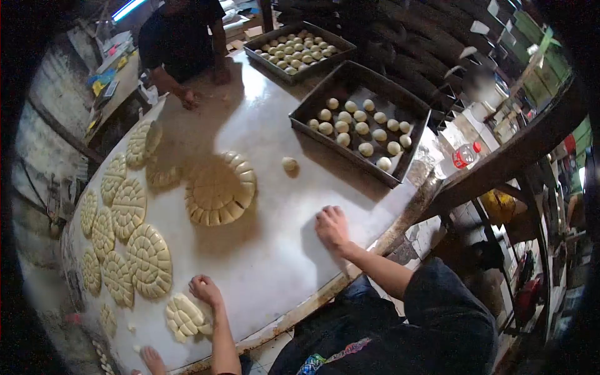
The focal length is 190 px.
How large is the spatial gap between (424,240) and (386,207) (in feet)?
3.808

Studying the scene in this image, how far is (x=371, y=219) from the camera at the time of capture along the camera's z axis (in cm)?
54.6

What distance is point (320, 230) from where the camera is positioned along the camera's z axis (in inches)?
20.46

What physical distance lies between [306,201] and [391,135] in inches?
15.55

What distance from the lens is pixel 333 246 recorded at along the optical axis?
490 mm

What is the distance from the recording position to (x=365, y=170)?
568mm

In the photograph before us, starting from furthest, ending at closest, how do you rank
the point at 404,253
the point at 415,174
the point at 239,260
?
the point at 404,253
the point at 415,174
the point at 239,260

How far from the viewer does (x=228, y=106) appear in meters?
0.697

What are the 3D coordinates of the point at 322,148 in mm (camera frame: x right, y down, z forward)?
(53, -136, 589)

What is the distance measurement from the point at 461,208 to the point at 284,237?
1.713m

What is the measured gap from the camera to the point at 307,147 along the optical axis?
0.609 metres

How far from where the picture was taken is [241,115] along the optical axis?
68.6 centimetres

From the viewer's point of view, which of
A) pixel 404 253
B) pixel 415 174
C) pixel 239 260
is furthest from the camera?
pixel 404 253

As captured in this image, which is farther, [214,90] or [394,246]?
[394,246]

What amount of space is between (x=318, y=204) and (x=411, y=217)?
1.010 feet

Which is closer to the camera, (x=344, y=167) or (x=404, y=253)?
(x=344, y=167)

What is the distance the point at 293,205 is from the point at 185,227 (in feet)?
1.213

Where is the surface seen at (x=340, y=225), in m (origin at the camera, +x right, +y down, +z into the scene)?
(0.093, 0.090, 0.498)

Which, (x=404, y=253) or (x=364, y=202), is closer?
(x=364, y=202)

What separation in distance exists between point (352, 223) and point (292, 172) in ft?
0.782

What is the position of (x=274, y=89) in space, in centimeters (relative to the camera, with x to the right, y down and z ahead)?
(-12.9, -44.1, 73.5)

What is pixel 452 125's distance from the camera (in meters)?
1.605

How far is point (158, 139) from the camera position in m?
0.661
